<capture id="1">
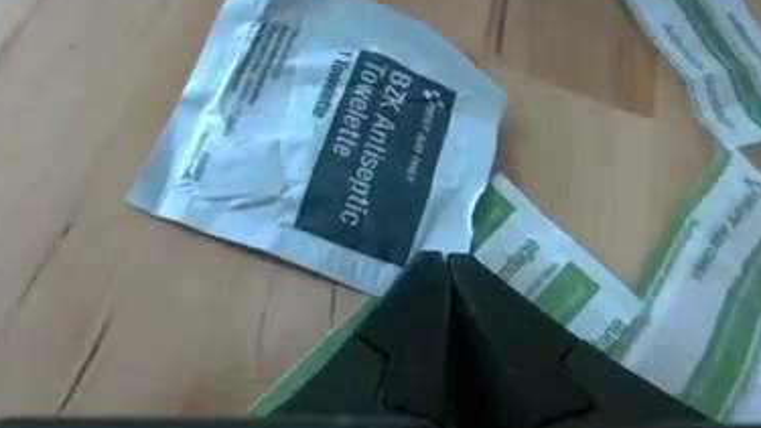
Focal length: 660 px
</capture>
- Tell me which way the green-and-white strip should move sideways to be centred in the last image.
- left
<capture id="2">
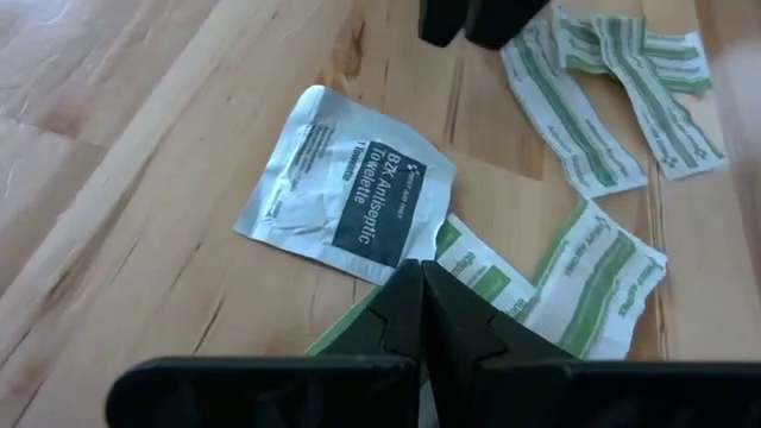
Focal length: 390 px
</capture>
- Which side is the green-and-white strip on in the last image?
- right
